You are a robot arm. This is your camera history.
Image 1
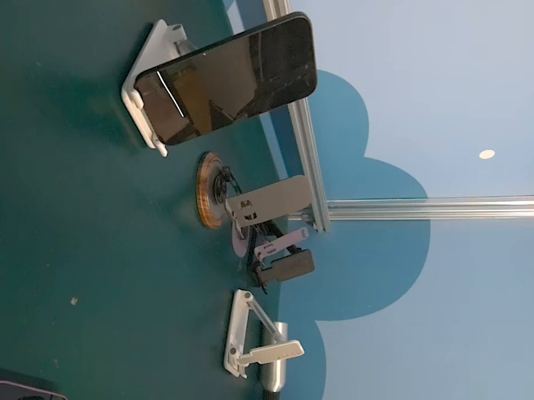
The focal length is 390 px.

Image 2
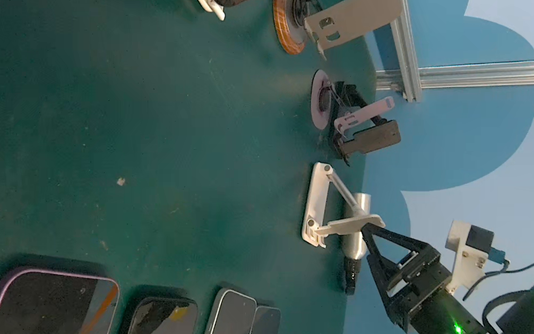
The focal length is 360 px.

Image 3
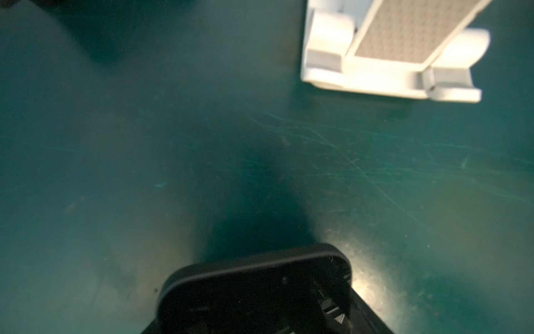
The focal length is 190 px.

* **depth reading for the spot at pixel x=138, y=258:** 9.7 cm
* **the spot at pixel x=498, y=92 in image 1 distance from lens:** 70.1 cm
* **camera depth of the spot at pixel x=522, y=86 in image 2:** 79.2 cm
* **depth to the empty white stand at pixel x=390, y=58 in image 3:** 7.6 cm
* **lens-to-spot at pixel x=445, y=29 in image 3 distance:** 6.5 cm
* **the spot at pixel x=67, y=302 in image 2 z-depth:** 19.8 cm
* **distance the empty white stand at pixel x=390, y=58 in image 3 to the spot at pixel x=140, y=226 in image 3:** 13.4 cm
